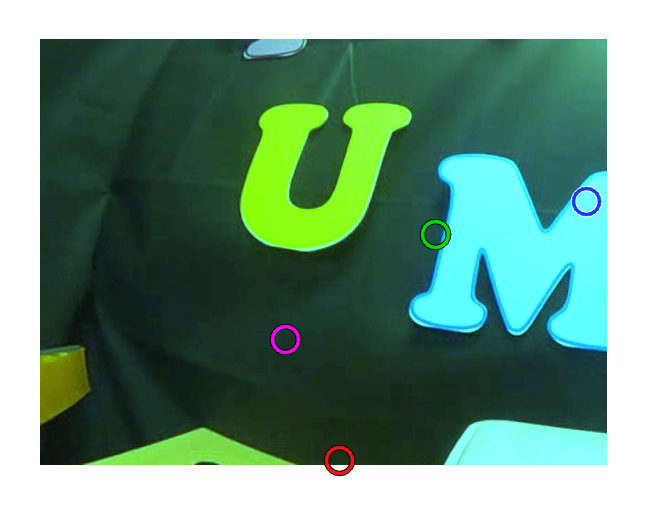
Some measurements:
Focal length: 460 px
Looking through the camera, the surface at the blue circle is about 51.7 cm away.
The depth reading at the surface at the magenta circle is 73.4 cm.
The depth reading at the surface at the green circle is 62.9 cm.
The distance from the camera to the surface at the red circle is 70.1 cm.
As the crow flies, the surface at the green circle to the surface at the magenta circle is 31.6 cm.
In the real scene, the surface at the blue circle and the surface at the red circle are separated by 62.6 cm, point to point.
